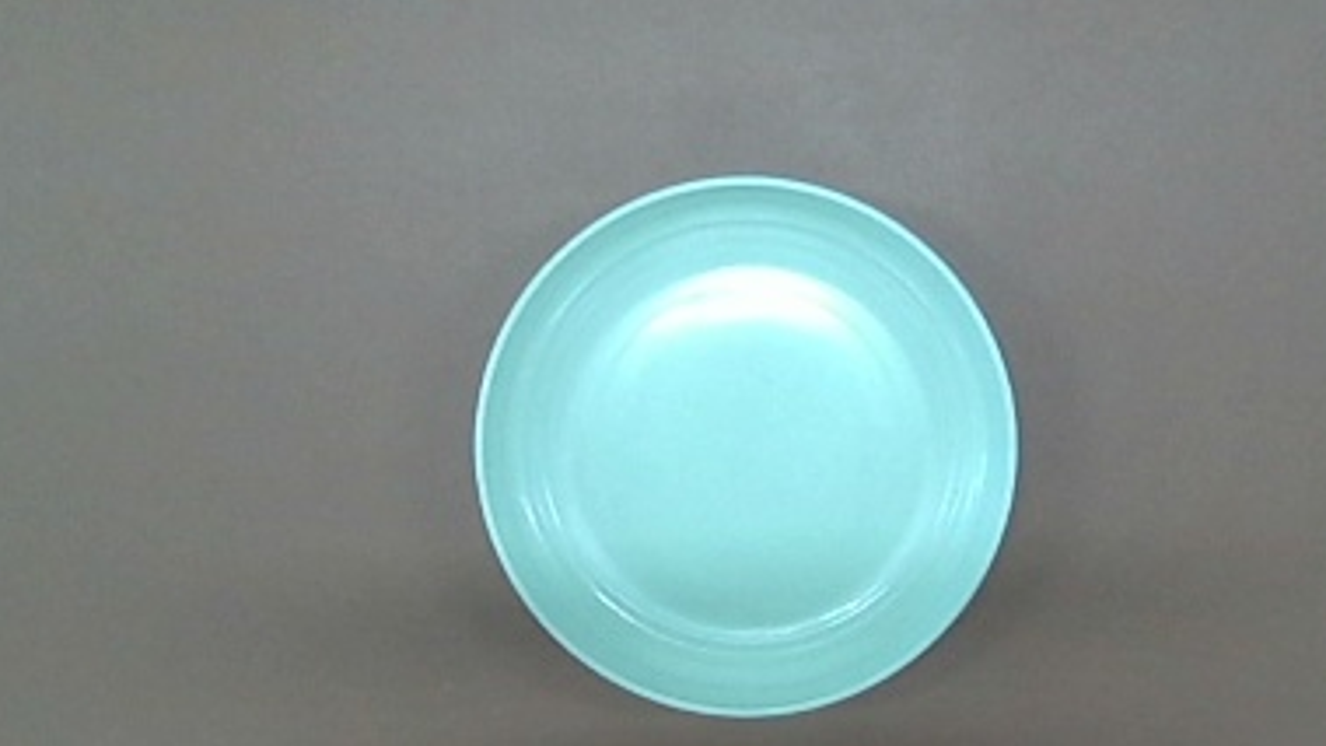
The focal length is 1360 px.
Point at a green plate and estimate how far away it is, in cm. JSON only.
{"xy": [750, 436], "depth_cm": 51.5}
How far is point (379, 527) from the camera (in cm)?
52.3
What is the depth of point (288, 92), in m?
0.503
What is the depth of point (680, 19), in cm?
50.1
